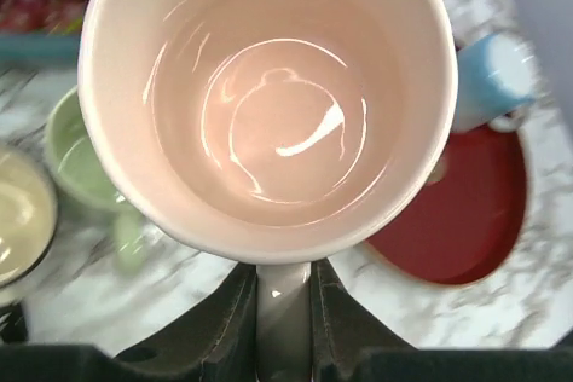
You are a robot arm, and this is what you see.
Q1. Before the grasp: does the red plate at x=456, y=231 fit within a 0.2 m grip aperture? Yes or no?
A1. Yes.

Q2. Please report the distance between the lens and the green cup at x=91, y=200. Measure in m. A rough figure will do.
A2. 0.28 m.

Q3. How far into the scene is the red plate at x=456, y=231, counting from the camera in m? A rough figure will do.
A3. 0.53 m.

Q4. what is distance between the green cup at x=91, y=200 and the red plate at x=456, y=231
Measure in m. A rough figure will do.
A4. 0.39 m.

